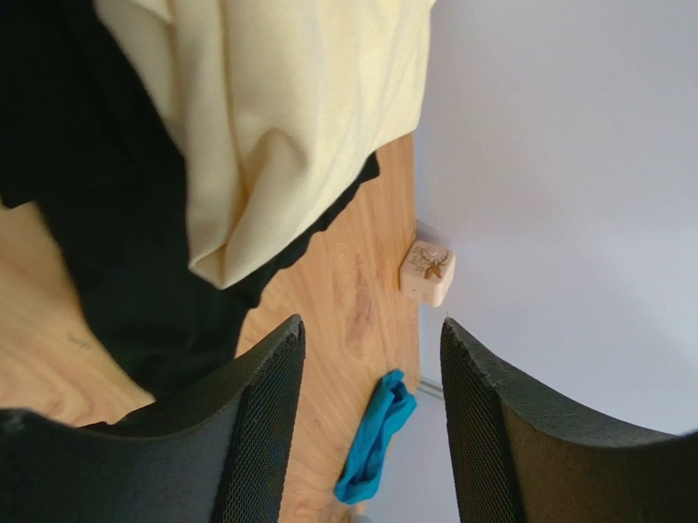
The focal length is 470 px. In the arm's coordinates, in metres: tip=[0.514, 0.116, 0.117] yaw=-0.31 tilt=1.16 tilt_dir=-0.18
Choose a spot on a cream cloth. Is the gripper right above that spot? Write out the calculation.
Cream cloth: pixel (283, 78)
Where the gripper would land: (178, 257)
Error right in the picture ≈ 0.024 m
Error up in the picture ≈ 0.063 m
Picture right, in the arm's axes = (cos(yaw), sin(yaw)) = (cos(-0.31), sin(-0.31)) = (0.952, -0.305)
Picture up, in the arm's axes = (-sin(yaw), cos(yaw)) = (0.305, 0.952)
Move = error right × picture right + error up × picture up = 0.024 × (0.952, -0.305) + 0.063 × (0.305, 0.952) = (0.042, 0.053) m
New position = tip + move = (0.514, 0.116) + (0.042, 0.053) = (0.556, 0.169) m
Length of the move = √(0.042² + 0.053²) = 0.068 m
Lined up (within 0.02 m)? 0.068 ≥ 0.02, so no
